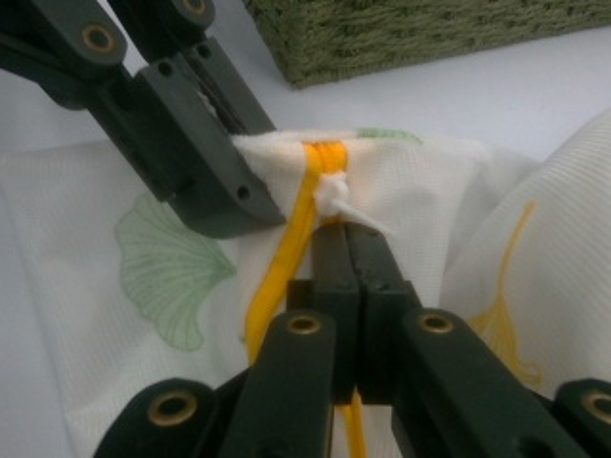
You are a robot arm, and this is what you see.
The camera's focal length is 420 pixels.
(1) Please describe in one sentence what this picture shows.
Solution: Two dark mechanical grippers are positioned at a white, leaf-patterned fabric item with a yellow-orange strip, with a green woven object behind it on a white surface.
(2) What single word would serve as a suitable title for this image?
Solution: Manipulation
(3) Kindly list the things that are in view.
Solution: Two black grippers, leaf-print white fabric, yellow-orange strip, green woven object, white surface
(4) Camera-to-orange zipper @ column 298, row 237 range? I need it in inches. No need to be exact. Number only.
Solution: 4
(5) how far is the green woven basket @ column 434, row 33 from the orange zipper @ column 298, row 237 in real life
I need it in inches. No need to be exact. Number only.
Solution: 7
